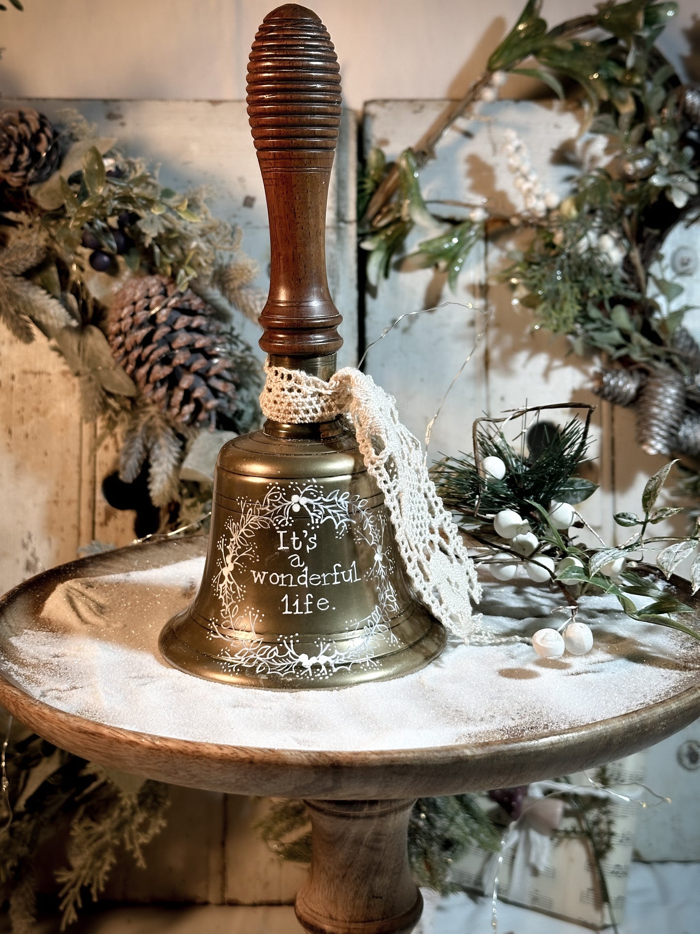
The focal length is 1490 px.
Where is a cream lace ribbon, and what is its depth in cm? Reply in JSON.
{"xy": [393, 479], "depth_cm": 53.0}
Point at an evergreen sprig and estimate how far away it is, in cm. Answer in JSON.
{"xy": [519, 476], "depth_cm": 59.8}
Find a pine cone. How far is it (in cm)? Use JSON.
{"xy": [173, 350], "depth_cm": 69.2}
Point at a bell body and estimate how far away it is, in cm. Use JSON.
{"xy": [301, 573], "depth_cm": 51.7}
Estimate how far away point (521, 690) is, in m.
0.503
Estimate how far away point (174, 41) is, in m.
0.744
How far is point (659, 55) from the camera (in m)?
0.729
